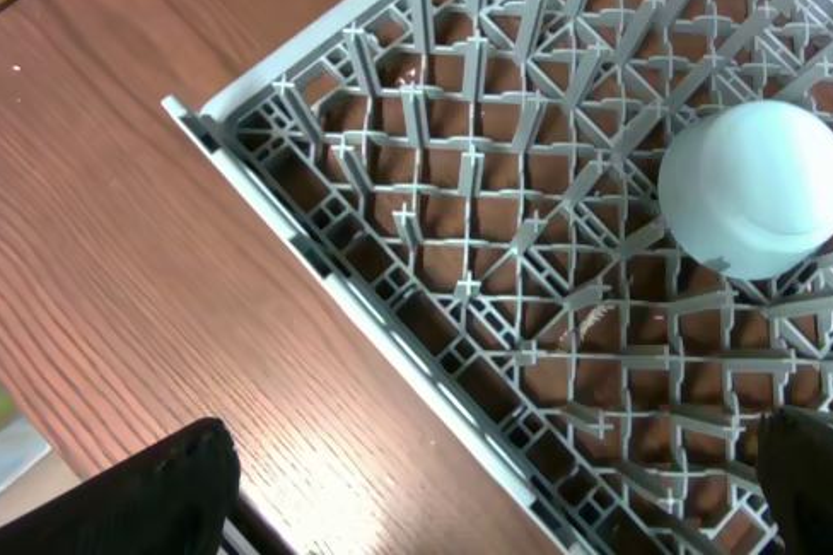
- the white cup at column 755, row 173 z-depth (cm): 32.9
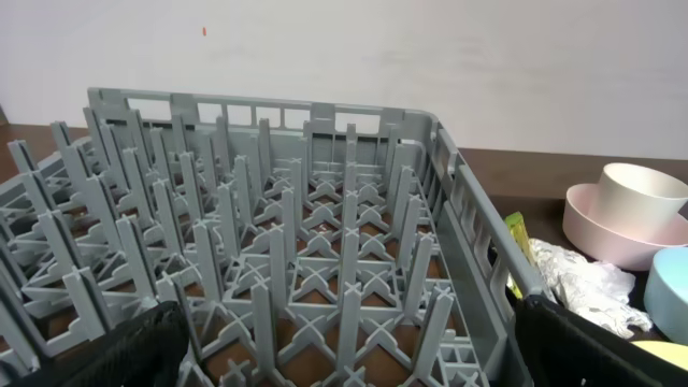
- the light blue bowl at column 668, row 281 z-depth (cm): 27.8
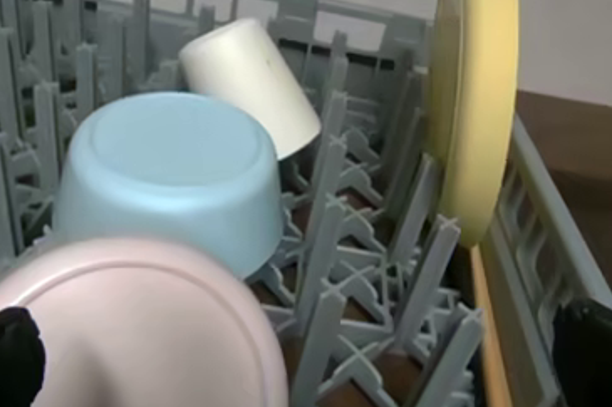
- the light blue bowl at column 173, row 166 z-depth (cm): 24.3
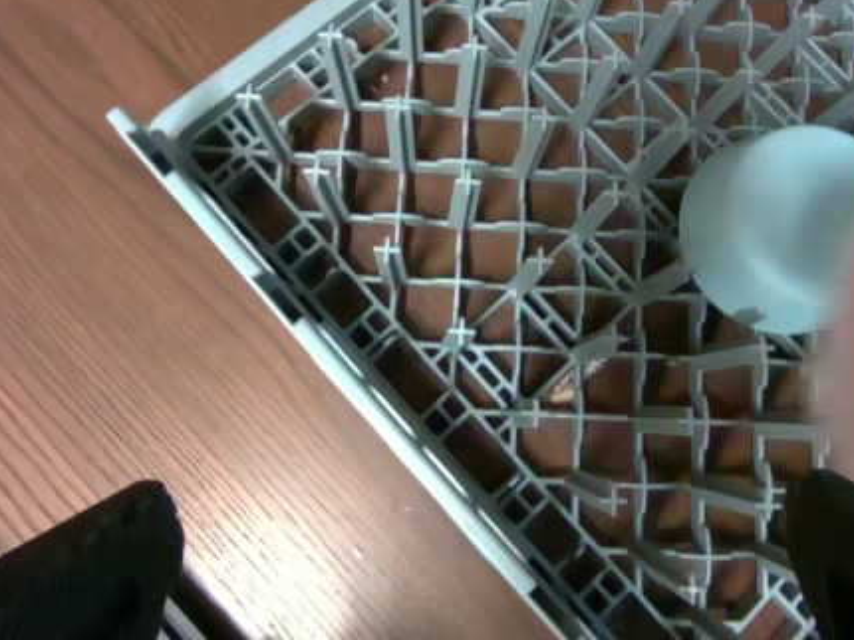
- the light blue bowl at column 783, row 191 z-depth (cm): 32.9
